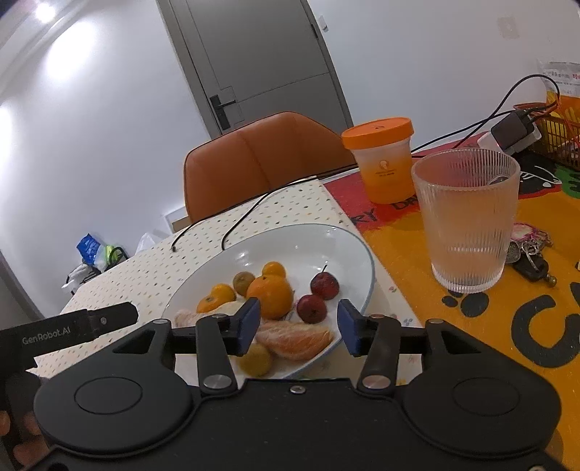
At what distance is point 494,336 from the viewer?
145 mm

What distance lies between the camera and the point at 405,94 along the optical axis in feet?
2.956

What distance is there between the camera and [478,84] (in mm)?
514

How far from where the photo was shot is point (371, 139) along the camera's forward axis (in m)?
0.313

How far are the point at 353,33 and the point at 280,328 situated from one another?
1.347 meters

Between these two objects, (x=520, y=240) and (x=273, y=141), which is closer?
(x=520, y=240)

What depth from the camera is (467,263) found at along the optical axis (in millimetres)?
173

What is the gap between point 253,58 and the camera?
1365 millimetres

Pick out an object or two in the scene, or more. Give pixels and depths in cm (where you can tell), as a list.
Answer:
- tangerine [270,295]: 21.9 cm
- ribbed glass [468,221]
- white bowl [307,240]: 28.8 cm
- orange-lidded cup [384,159]: 32.8 cm
- power adapter [515,130]: 27.7 cm

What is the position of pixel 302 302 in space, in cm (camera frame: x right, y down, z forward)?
(0.4, 5.0, 21.3)

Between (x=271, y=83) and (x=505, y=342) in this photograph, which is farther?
(x=271, y=83)

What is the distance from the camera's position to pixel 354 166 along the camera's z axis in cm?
52.9

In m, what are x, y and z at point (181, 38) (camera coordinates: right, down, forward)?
(-0.726, -1.245, 1.220)

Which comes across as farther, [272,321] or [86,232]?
[86,232]

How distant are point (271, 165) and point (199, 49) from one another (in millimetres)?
1228

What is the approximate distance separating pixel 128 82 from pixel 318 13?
1.256 metres

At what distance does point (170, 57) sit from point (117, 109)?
0.483 meters

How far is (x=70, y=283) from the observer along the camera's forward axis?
1.518 metres
